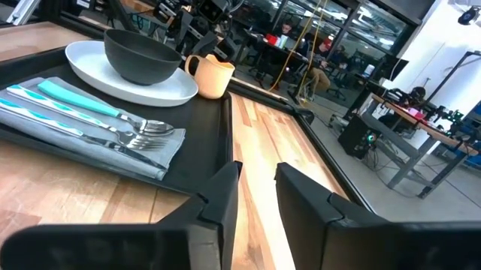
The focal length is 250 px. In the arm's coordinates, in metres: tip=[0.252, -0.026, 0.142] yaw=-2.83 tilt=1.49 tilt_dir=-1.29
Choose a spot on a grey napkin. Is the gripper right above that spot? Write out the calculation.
Grey napkin: pixel (102, 154)
Spot straight below the gripper: below the picture
Gap right in the picture ≈ -0.131 m
Gap up in the picture ≈ 0.165 m
Picture right, in the arm's axes = (cos(yaw), sin(yaw)) = (cos(-2.83), sin(-2.83)) = (-0.952, -0.307)
Picture up, in the arm's axes = (-sin(yaw), cos(yaw)) = (0.307, -0.952)
Move = gap right × picture right + gap up × picture up = -0.131 × (-0.952, -0.307) + 0.165 × (0.307, -0.952) = (0.175, -0.117) m
New position = tip + move = (0.252, -0.026) + (0.175, -0.117) = (0.427, -0.143) m
Distance to move = √(0.175² + (-0.117)²) = 0.211 m
Lined up (within 0.02 m)? 0.211 ≥ 0.02, so no
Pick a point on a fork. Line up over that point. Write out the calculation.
Fork: pixel (134, 141)
Spot straight below the gripper: below the picture
Gap right in the picture ≈ -0.111 m
Gap up in the picture ≈ 0.216 m
Picture right, in the arm's axes = (cos(yaw), sin(yaw)) = (cos(-2.83), sin(-2.83)) = (-0.952, -0.307)
Picture up, in the arm's axes = (-sin(yaw), cos(yaw)) = (0.307, -0.952)
Move = gap right × picture right + gap up × picture up = -0.111 × (-0.952, -0.307) + 0.216 × (0.307, -0.952) = (0.172, -0.172) m
New position = tip + move = (0.252, -0.026) + (0.172, -0.172) = (0.424, -0.198) m
Distance to move = √(0.172² + (-0.172)²) = 0.243 m
Lined up before the move (within 0.02 m)? 0.243 ≥ 0.02, so no
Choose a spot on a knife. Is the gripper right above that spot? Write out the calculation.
Knife: pixel (28, 113)
Spot straight below the gripper: below the picture
Gap right in the picture ≈ -0.232 m
Gap up in the picture ≈ 0.188 m
Picture right, in the arm's axes = (cos(yaw), sin(yaw)) = (cos(-2.83), sin(-2.83)) = (-0.952, -0.307)
Picture up, in the arm's axes = (-sin(yaw), cos(yaw)) = (0.307, -0.952)
Move = gap right × picture right + gap up × picture up = -0.232 × (-0.952, -0.307) + 0.188 × (0.307, -0.952) = (0.279, -0.108) m
New position = tip + move = (0.252, -0.026) + (0.279, -0.108) = (0.531, -0.134) m
Distance to move = √(0.279² + (-0.108)²) = 0.299 m
Lined up (within 0.02 m)? 0.299 ≥ 0.02, so no
